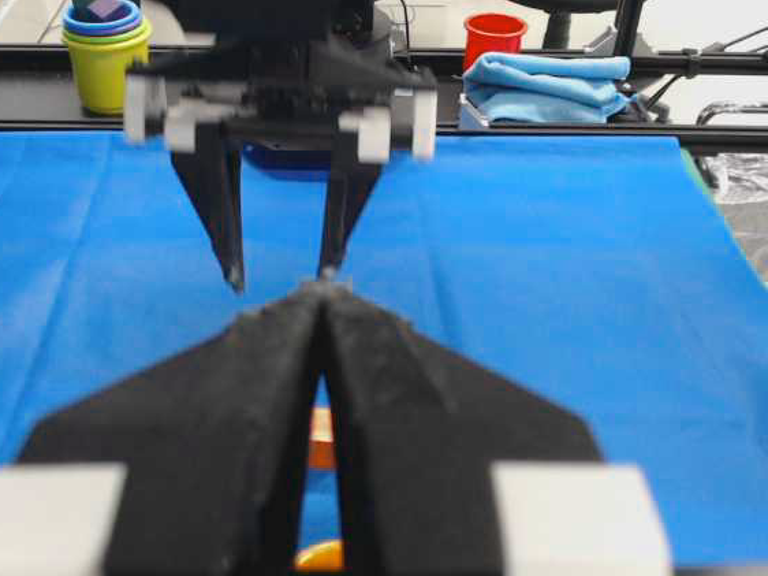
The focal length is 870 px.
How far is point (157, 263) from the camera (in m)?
0.530
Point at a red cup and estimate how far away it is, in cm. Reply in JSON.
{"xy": [494, 38], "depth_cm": 69.1}
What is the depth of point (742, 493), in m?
0.388
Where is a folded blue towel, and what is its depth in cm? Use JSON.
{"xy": [545, 82], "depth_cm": 66.4}
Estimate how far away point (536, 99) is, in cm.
67.5
